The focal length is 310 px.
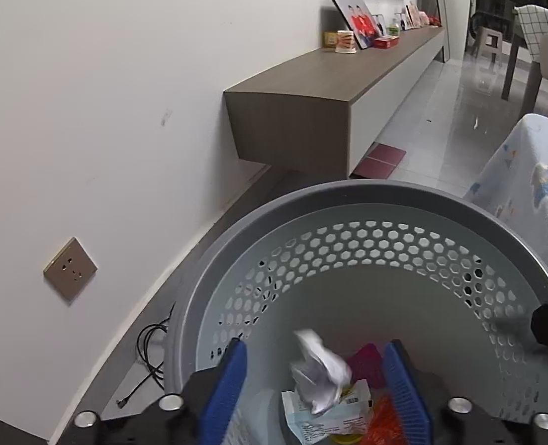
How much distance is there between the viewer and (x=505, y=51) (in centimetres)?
256.0

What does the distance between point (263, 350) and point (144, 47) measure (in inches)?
22.09

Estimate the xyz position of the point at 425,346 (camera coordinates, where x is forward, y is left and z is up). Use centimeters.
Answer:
(27.6, -16.0, -13.0)

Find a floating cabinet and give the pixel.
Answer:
(340, 84)

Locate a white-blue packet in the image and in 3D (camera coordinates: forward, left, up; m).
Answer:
(325, 425), at (0.274, -0.050, -0.218)

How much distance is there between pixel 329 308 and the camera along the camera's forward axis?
30.3 centimetres

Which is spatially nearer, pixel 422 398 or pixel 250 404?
pixel 422 398

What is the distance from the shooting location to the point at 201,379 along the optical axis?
0.09 meters

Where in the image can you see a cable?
[142,352]

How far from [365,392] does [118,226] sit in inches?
20.52

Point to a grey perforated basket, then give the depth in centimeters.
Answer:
(365, 196), 24.2 centimeters

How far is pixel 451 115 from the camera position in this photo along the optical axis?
1402mm

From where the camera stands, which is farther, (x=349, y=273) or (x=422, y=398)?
(x=349, y=273)

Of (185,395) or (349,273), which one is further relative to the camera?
(349,273)

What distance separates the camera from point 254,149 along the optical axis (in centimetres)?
77.7

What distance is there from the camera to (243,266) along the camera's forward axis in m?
0.22

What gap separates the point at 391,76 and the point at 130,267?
34.05 inches

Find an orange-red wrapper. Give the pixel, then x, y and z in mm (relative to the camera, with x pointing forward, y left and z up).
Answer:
(382,437), at (218, -96, -198)

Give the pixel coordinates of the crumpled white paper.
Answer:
(316,375)

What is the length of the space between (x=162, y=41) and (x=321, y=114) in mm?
371

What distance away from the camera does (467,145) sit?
114.3 cm

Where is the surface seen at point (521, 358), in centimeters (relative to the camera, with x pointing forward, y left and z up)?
(15.5, -18.4, -9.7)

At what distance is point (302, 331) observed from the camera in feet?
0.98
